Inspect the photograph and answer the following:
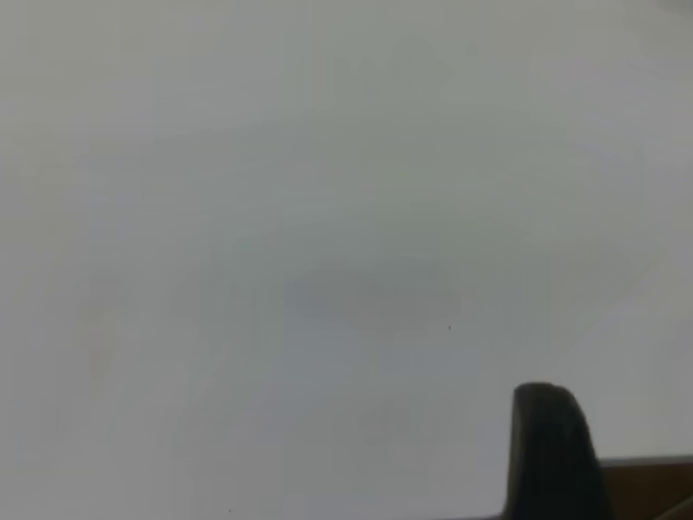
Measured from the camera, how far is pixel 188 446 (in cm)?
47.2

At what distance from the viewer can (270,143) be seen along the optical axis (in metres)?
0.540

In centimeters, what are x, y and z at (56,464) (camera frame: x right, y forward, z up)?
(-14.2, 47.2, -10.1)

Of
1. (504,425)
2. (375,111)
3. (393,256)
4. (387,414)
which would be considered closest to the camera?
(504,425)

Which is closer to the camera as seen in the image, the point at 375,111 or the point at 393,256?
the point at 393,256

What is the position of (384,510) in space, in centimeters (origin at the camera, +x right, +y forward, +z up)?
(1.9, 45.5, -12.2)

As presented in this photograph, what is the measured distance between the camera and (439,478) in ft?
1.508

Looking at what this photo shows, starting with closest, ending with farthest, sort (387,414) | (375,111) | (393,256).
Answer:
1. (387,414)
2. (393,256)
3. (375,111)

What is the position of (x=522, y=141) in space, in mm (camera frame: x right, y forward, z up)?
(102, 534, 69)

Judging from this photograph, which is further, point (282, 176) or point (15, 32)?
point (15, 32)

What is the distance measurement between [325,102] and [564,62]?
0.482 feet

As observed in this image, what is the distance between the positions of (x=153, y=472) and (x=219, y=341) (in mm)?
72

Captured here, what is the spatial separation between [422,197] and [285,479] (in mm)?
171

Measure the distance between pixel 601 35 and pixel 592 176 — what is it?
0.099 meters

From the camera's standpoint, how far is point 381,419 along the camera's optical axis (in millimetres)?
473

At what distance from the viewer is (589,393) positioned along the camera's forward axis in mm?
473

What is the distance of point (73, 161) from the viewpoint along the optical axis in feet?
1.773

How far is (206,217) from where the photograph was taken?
0.523m

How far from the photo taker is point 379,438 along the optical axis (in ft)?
1.539

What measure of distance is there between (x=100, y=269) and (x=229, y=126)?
0.362 ft

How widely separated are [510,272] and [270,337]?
134 millimetres

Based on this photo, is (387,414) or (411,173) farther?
(411,173)

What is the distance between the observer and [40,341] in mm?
498
